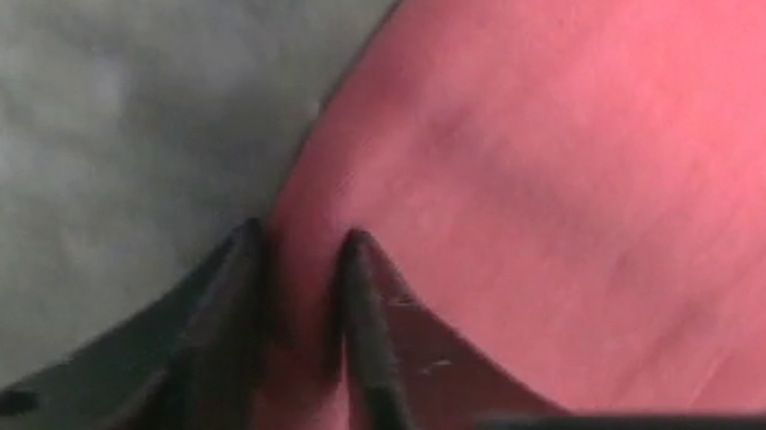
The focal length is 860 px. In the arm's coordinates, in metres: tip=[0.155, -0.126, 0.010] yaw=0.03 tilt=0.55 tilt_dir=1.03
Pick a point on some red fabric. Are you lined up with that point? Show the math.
Red fabric: at (701, 81)
Where the gripper would land: (299, 244)
Error right in the image ≈ 0.078 m
Error up in the image ≈ 0.023 m
Image right, in the arm's axes = (cos(yaw), sin(yaw)) = (cos(0.03), sin(0.03)) = (1.000, 0.030)
Image up, in the arm's axes = (-sin(yaw), cos(yaw)) = (-0.030, 1.000)
Move = error right * image right + error up * image up = 0.078 * (1.000, 0.030) + 0.023 * (-0.030, 1.000) = (0.077, 0.025) m
Target = tip + move = (0.155, -0.126) + (0.077, 0.025) = (0.232, -0.101) m
Length of the move = sqrt(0.077^2 + 0.025^2) = 0.081 m
Lined up (within 0.02 m)? 0.081 >= 0.02, so no
